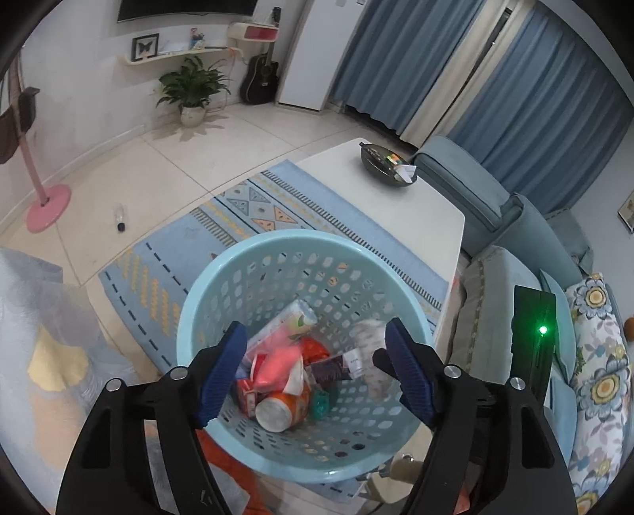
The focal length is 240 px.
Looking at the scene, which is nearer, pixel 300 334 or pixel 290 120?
pixel 300 334

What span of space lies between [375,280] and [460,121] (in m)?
2.33

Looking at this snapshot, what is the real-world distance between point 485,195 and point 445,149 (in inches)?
17.86

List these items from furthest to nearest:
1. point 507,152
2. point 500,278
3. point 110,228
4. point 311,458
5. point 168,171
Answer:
point 507,152, point 168,171, point 500,278, point 110,228, point 311,458

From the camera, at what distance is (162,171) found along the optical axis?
1.09 meters

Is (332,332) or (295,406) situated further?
(332,332)

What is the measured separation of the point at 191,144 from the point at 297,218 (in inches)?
46.75

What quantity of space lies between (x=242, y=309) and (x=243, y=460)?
211mm

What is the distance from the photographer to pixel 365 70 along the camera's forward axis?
5.921 ft

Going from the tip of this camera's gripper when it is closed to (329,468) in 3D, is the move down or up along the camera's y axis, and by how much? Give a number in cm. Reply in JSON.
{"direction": "down", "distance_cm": 13.3}

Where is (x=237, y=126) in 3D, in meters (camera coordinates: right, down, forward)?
(-0.601, -1.029, 1.567)

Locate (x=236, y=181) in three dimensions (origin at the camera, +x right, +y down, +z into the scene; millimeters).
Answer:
(-439, -441, 1219)

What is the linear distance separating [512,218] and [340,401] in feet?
4.75

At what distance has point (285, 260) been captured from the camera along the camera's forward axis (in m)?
0.30

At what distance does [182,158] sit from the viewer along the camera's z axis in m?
1.20

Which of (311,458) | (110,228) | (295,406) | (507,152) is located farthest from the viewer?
(507,152)

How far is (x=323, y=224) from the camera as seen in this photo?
66.6 centimetres

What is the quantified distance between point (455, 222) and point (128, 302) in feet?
3.81

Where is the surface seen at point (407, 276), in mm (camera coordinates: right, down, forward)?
(256, 39, 658)

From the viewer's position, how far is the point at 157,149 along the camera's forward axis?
1174 millimetres

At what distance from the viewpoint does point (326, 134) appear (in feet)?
6.21

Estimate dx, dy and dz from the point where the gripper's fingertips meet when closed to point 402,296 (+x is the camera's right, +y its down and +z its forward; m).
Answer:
(0.104, 0.007, 0.154)

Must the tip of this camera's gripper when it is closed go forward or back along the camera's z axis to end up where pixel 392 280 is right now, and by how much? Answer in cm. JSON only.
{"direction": "forward", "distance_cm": 15.8}

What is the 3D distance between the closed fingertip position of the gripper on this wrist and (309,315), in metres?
0.23

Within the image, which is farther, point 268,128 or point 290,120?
point 290,120

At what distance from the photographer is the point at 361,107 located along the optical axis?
2.12 meters

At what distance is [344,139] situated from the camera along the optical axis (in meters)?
1.95
